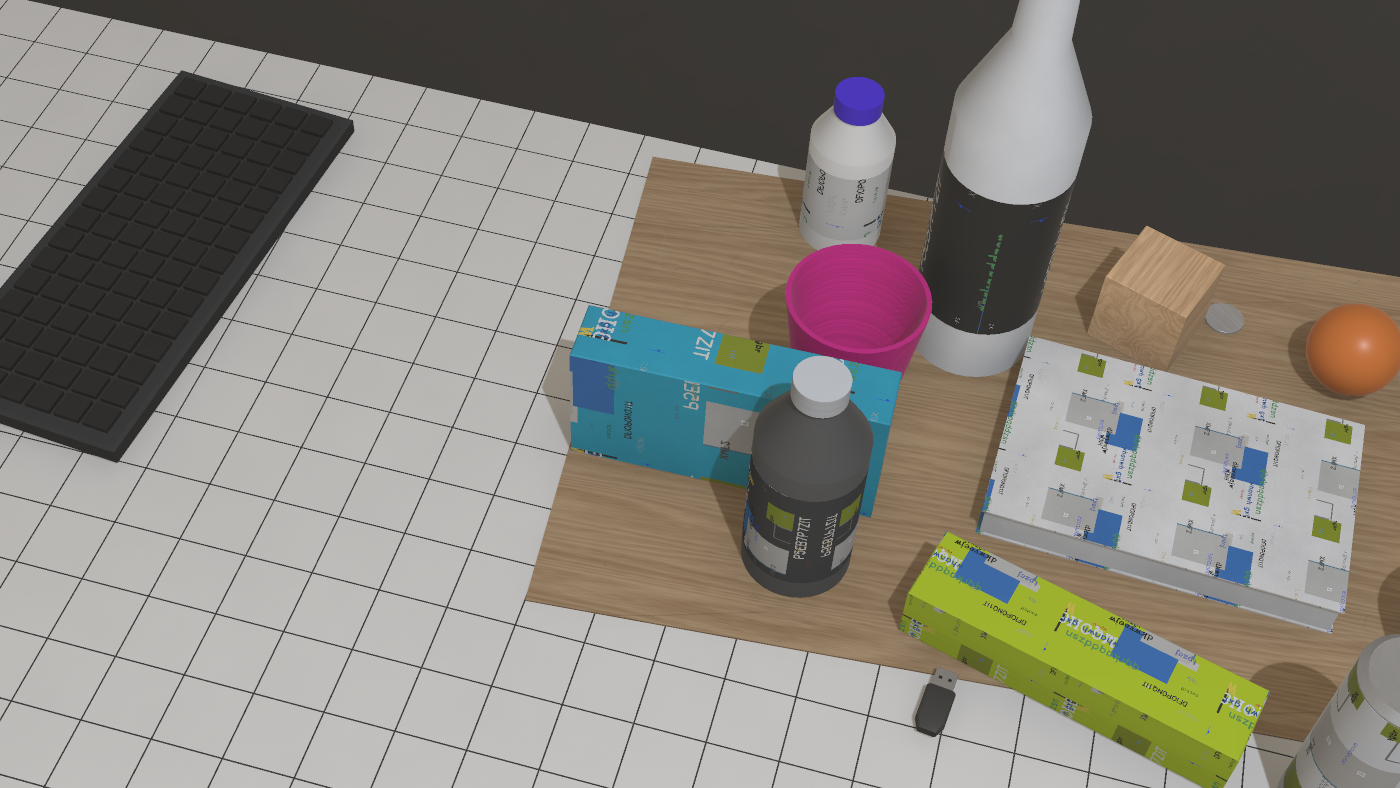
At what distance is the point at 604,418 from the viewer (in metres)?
1.025

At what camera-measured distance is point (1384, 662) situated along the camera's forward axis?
2.744ft

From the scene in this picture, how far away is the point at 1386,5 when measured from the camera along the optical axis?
1.377 meters

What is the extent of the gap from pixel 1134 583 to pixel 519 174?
0.483 metres

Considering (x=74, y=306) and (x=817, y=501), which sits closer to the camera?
(x=817, y=501)

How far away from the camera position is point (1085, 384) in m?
1.078

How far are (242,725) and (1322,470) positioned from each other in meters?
0.624

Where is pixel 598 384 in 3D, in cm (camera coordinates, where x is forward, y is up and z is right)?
(100.2, 0.5, -5.7)

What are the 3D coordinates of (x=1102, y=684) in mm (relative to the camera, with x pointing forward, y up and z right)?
(930, -150, 208)

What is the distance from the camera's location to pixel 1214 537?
1.012 m

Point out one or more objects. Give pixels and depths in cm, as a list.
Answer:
- bottle [848,168]: 110.4 cm
- box [1083,661]: 93.8 cm

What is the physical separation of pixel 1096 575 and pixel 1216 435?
118mm

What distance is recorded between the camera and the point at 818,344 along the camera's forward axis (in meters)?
1.006

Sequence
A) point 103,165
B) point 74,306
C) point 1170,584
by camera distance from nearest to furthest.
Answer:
point 1170,584 → point 74,306 → point 103,165

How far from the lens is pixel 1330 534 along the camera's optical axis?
101.7cm

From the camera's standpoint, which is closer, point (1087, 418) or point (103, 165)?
point (1087, 418)

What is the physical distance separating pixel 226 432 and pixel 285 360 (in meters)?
0.062

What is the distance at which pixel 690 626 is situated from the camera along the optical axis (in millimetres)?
986
